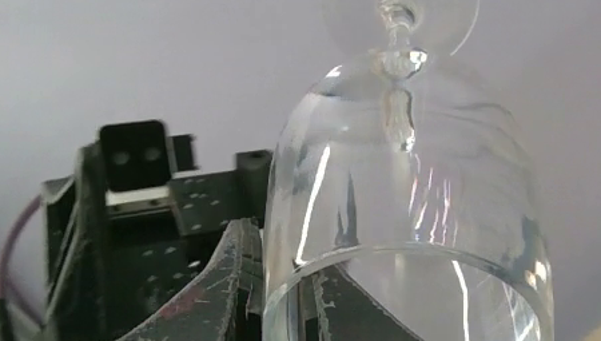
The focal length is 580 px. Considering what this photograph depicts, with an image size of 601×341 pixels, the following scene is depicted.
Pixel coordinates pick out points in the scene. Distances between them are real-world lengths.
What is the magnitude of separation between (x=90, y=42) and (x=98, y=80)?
0.145 ft

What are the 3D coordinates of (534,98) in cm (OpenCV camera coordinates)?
(27.1, -8.3, 66.5)

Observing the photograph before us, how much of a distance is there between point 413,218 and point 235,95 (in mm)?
551

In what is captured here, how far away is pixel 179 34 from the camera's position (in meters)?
0.646

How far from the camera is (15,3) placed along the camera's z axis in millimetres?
638

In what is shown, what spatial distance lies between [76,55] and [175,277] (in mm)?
476

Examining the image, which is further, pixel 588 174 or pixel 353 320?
pixel 588 174

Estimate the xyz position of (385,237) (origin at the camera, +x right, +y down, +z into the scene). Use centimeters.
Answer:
(1.8, 1.4, 12.6)

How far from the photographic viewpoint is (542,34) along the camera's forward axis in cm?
64.7

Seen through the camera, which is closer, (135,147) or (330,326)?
(330,326)

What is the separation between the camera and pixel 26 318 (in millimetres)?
708

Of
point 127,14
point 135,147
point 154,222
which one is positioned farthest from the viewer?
point 127,14

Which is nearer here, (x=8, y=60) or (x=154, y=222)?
(x=154, y=222)

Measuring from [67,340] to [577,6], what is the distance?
630 millimetres

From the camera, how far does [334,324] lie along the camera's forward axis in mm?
85

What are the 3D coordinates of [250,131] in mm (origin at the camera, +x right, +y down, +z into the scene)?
(-58, -45, 674)

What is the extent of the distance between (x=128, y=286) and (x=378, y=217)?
157 mm

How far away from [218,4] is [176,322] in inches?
23.46

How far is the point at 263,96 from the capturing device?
26.14 inches

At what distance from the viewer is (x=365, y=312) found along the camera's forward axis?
0.089 meters

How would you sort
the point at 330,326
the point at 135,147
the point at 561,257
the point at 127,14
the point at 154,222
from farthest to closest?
the point at 561,257 → the point at 127,14 → the point at 135,147 → the point at 154,222 → the point at 330,326

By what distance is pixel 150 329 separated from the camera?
0.083m

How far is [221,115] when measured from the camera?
669 mm
